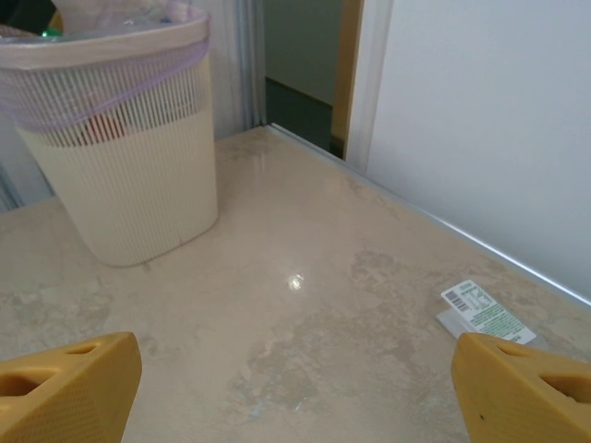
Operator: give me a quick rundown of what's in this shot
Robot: Two yellow gripper fingers point at a shiny beige stone-look surface, with a lined cream trash bin at upper left and a small white and green printed packet or card lying at right near a white panel.
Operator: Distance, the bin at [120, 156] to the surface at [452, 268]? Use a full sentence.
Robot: A straight line from the bin at [120, 156] to the surface at [452, 268] would be 46.5 cm long.
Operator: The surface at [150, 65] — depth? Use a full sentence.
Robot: The z-distance from the camera to the surface at [150, 65] is 37.1 cm.
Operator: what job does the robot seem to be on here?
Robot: Probably picking up litter for the bin.
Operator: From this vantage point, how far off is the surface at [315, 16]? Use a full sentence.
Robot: The scene depth at the surface at [315, 16] is 265.4 cm.
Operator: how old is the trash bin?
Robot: Can't tell from a photo.
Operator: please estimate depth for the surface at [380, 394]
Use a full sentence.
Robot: The range from the camera to the surface at [380, 394] is 38.2 cm.
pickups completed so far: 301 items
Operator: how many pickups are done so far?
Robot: 301 items have been picked up so far.
